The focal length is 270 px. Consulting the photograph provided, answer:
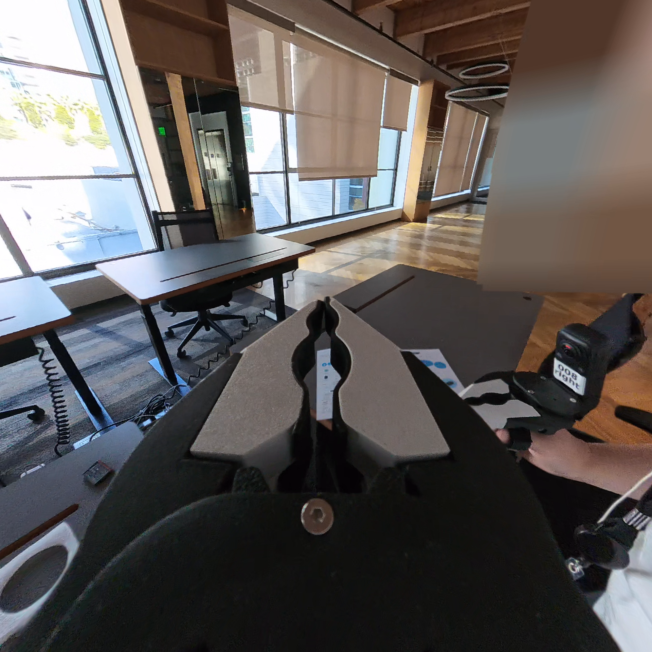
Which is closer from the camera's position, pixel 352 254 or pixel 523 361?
pixel 523 361

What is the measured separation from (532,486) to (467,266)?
377.4 centimetres

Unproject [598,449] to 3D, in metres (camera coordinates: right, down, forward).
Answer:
(0.335, 0.152, 0.337)

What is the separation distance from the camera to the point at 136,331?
2480mm

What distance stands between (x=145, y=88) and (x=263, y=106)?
5.517 feet

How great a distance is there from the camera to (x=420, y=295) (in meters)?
1.300

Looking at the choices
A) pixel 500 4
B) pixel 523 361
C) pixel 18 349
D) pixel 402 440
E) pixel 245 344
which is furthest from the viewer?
pixel 500 4

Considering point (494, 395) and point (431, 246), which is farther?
point (431, 246)

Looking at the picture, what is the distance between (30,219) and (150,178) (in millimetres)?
1100

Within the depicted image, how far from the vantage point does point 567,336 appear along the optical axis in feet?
0.986

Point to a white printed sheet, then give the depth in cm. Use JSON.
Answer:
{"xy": [326, 381], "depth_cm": 77.9}

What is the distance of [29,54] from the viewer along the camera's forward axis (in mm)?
2195

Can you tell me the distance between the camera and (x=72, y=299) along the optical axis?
105.87 inches

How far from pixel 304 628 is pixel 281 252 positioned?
2.009 metres

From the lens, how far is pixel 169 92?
2.416m

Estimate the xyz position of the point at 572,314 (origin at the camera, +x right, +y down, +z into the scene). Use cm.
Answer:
(254.3, -12.1, 282.8)

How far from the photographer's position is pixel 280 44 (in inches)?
134.35

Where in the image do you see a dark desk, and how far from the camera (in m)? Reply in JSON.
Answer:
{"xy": [458, 317], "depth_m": 1.113}

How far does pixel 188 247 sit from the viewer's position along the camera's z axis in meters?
2.058
